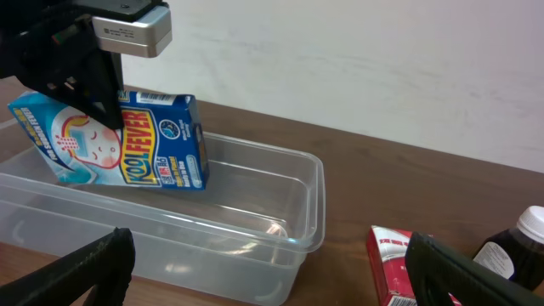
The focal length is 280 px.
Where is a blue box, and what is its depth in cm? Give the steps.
Location: (148, 154)
Edge pixels: (27, 132), (203, 143)
Apparent size = √((203 − 27)² + (143 − 132)²) = 176 px
True size ≈ 18.0 cm
Distance from the camera = focal length × true size ÷ apparent size = 280 × 18.0 ÷ 176 = 28.6 cm
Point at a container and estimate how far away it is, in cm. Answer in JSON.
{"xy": [225, 238], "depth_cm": 20.8}
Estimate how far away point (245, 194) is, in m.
0.337
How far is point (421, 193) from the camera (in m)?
0.445
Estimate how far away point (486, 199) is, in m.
0.458
